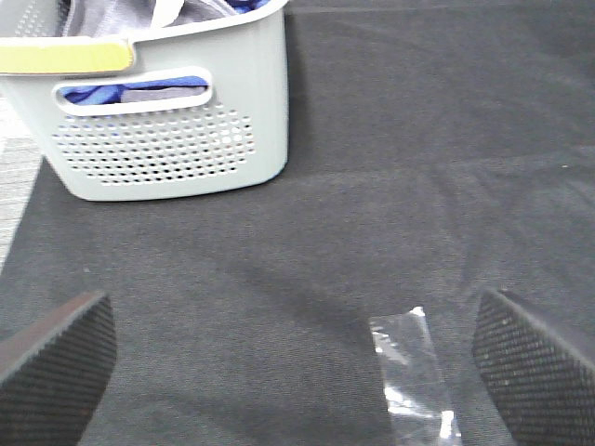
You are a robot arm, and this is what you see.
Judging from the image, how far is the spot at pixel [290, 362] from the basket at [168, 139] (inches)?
8.6 in
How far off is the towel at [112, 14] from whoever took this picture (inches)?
18.7 in
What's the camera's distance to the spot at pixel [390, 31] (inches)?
26.1 in
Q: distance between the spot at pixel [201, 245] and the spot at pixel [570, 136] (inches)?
16.3 in
